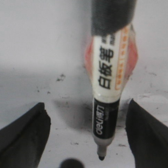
Query: Checking: how far is the marker at (108, 91) from pixel (138, 152)? In inches, please. No need to be exact.
Result: 2
Query: Estimate depth: the marker at (108, 91). In inches, please. No need to be exact.
Result: 3
Query: what depth is pixel (11, 120) at
In inches, please. No need to be exact.
Result: 6
Query: Can you tell me which is farther away, pixel (17, 136) or pixel (9, 72)?
Result: pixel (9, 72)
Query: What depth would a depth sensor at the camera report for pixel (74, 61)? In inches, please. No need to be exact.
Result: 4
Query: what depth is pixel (138, 152) at
In inches, please. No need to be exact.
Result: 4
